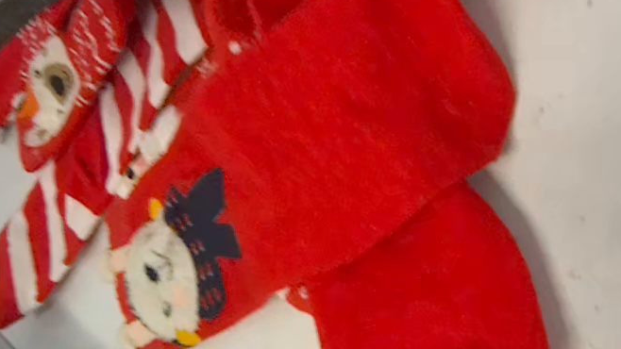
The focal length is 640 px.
How wide should I open the fingers to get around the Santa sock at pixel column 356, row 114, in cm?
Answer: 8
How far into the scene is the Santa sock at pixel column 356, row 114, counting from the camera, in cm?
Answer: 22
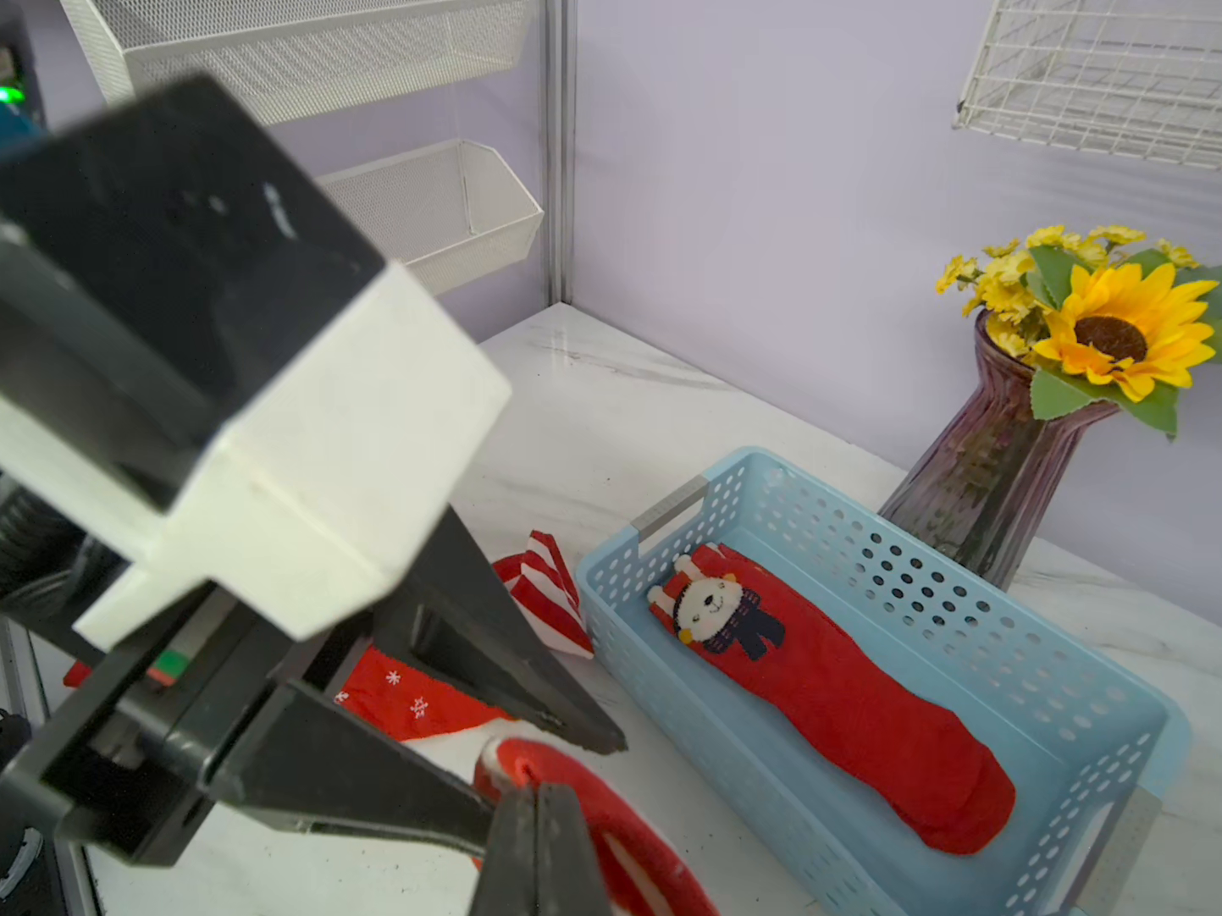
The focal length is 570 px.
How far into the scene is the Santa sock at pixel column 742, row 619, counting from the camera, in cm?
Answer: 44
